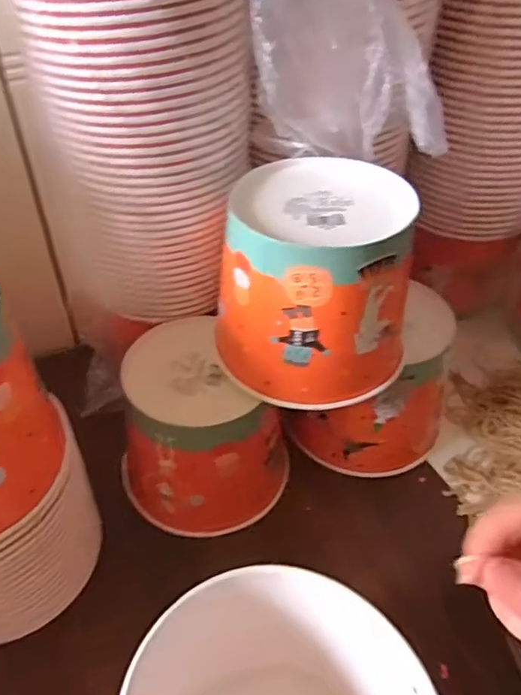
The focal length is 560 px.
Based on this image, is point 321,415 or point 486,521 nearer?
point 486,521

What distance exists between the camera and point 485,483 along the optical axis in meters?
0.545

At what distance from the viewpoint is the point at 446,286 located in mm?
676

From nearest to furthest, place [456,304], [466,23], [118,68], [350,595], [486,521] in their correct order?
[486,521], [350,595], [118,68], [466,23], [456,304]

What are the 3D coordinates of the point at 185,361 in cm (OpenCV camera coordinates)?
(-6.7, 1.2, 48.4)

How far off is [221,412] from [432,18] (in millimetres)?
354

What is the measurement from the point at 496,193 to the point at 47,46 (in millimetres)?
446

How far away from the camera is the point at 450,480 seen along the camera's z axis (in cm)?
55.5

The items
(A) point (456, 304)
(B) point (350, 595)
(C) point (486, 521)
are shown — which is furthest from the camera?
(A) point (456, 304)

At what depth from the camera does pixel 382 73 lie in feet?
1.263

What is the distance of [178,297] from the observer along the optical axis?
489 millimetres

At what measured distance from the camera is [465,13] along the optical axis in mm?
508

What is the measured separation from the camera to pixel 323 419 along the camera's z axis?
542 millimetres

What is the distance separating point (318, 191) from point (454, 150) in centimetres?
22.0

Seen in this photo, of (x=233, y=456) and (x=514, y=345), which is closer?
(x=233, y=456)

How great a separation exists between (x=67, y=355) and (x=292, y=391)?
29.2 cm

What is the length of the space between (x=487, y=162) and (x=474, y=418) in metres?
0.257

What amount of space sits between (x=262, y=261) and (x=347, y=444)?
0.244 metres

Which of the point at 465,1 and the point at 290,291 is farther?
the point at 465,1

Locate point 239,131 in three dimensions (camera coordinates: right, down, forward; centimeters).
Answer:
(-1.9, -17.4, 44.9)

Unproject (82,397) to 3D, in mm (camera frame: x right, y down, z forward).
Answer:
(-201, 56, 607)

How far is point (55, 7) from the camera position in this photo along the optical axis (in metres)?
0.342

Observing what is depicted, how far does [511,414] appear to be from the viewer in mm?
593
